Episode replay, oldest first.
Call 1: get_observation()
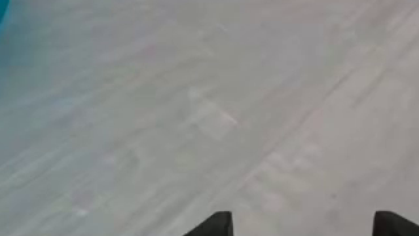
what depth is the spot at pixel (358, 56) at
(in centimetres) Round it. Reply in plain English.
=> That's 20 cm.
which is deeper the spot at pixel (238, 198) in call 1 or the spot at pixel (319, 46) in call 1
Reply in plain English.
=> The spot at pixel (319, 46) in call 1 is more distant.
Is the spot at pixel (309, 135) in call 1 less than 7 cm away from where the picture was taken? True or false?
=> false
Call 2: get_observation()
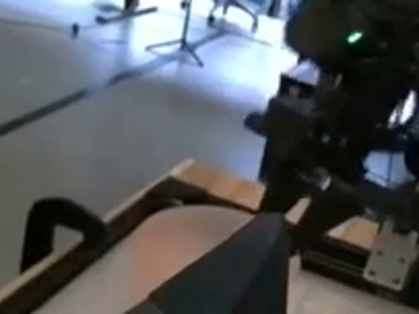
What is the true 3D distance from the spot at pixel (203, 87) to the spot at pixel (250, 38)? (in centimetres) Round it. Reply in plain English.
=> My estimate is 112 cm.
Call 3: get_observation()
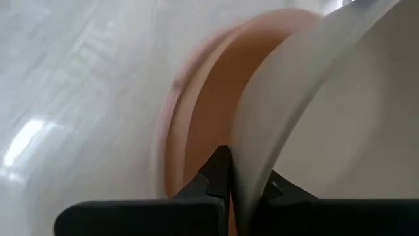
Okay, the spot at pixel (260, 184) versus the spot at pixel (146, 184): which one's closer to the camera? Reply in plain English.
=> That would be the spot at pixel (260, 184).
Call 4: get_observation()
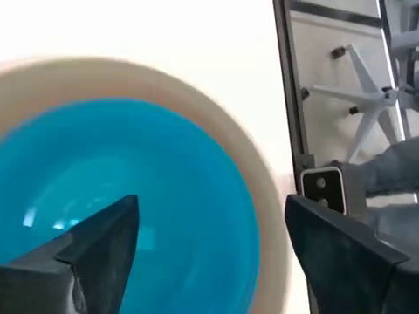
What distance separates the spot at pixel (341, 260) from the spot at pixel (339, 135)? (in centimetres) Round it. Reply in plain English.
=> They're about 130 cm apart.
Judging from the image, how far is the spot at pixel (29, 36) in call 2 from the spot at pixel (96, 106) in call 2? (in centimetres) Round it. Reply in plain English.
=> I get 91 cm.
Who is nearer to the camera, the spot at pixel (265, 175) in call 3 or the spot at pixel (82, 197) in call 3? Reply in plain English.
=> Should be the spot at pixel (265, 175) in call 3.
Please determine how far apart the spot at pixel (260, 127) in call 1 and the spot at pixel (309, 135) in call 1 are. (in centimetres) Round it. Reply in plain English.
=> Estimated: 2 cm.
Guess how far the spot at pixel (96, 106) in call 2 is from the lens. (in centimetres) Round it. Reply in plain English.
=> Depth: 303 cm.
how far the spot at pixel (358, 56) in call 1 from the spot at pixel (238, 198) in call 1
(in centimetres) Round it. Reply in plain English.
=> Around 10 cm.
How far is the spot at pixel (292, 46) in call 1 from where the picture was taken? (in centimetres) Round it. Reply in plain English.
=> Roughly 19 cm from the viewpoint.
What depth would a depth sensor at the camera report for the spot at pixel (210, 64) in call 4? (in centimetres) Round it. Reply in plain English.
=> Somewhere near 30 cm.
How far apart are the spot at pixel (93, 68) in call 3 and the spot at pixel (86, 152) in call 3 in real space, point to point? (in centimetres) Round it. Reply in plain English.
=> Close to 7 cm.
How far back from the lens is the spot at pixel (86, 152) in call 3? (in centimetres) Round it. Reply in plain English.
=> About 16 cm from the camera.
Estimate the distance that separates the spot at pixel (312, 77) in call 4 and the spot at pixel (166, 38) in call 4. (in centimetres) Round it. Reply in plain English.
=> Somewhere around 110 cm.
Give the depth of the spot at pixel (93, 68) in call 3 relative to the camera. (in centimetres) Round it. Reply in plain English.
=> About 17 cm from the camera.
